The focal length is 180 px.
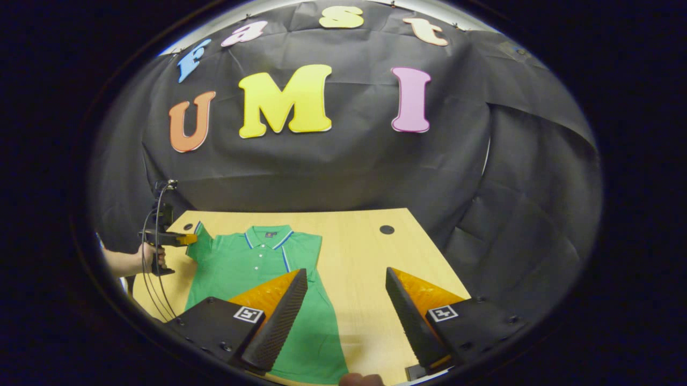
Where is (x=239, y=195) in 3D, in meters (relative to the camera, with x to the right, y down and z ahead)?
(-0.448, -0.007, 0.636)

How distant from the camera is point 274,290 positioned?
0.10m

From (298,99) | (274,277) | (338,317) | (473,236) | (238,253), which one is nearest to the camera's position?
(338,317)

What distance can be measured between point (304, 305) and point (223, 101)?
0.81 metres

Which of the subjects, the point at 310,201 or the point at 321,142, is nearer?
the point at 321,142

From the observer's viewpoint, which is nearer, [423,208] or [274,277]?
[274,277]

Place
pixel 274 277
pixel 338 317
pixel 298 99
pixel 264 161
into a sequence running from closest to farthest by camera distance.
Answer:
1. pixel 338 317
2. pixel 274 277
3. pixel 298 99
4. pixel 264 161

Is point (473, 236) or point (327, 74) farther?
point (473, 236)

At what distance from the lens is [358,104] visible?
51.0 centimetres

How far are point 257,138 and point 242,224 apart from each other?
380mm

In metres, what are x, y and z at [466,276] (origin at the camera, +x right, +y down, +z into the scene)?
(0.671, 0.495, 0.668)

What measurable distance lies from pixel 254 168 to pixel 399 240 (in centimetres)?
60.2

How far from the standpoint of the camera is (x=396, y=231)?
0.58 meters

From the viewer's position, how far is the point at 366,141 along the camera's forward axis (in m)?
0.57

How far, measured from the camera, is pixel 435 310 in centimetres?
6.4

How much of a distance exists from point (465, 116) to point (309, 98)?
63.2 centimetres

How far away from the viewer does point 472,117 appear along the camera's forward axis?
1.674 feet

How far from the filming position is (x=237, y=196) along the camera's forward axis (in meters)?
0.64

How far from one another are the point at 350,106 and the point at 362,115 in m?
0.05

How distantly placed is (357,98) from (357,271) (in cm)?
61.2

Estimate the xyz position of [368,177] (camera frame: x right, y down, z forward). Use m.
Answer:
(0.091, -0.085, 0.645)

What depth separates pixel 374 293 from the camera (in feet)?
1.14

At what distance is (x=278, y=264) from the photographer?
1.395ft
